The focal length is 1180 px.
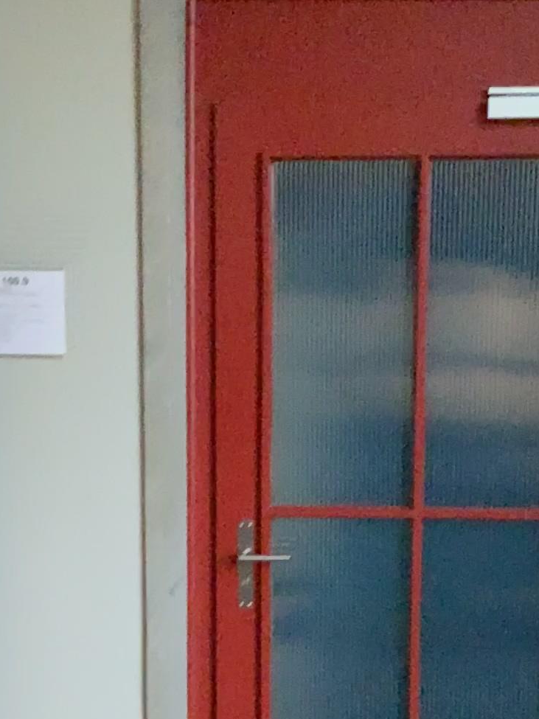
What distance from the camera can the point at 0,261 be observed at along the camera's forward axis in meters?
2.95

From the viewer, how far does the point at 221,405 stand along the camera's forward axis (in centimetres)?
296

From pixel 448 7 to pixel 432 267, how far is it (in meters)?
0.62

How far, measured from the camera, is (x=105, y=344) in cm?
293

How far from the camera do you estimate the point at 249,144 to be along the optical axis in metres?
2.94

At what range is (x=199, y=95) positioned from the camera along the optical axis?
296 cm

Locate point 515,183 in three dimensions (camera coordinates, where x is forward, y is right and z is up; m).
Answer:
(2.90, 0.60, 0.43)

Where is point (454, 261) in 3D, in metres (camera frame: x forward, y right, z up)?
(2.94, 0.46, 0.24)

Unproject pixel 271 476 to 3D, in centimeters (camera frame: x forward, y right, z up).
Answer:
(316, 1, -32)

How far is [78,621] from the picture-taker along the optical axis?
116 inches

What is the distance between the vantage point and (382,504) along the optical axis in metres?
2.97

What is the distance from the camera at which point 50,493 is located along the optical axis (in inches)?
116

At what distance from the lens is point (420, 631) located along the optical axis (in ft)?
9.60
